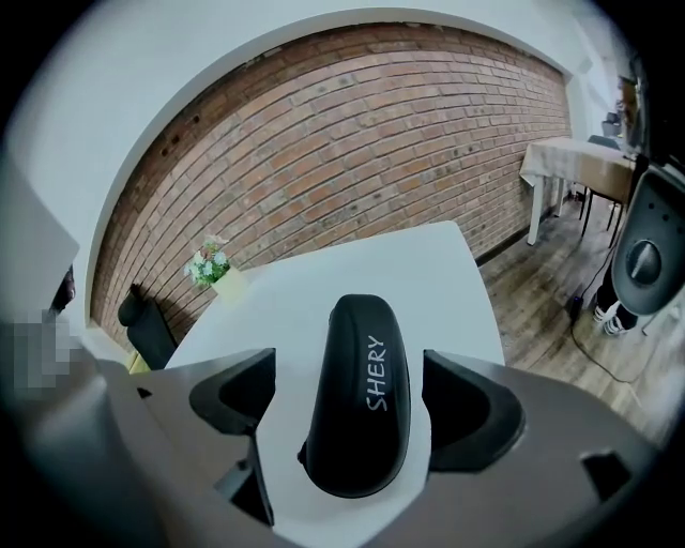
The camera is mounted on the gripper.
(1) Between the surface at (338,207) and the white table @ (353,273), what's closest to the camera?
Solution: The white table @ (353,273).
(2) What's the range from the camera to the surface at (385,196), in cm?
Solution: About 63 centimeters.
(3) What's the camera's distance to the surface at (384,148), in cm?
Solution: About 53 centimeters.
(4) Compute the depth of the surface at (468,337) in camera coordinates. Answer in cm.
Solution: About 13 centimeters.
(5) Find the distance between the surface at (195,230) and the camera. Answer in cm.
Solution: About 56 centimeters.
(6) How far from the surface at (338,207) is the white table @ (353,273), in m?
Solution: About 0.44 meters.
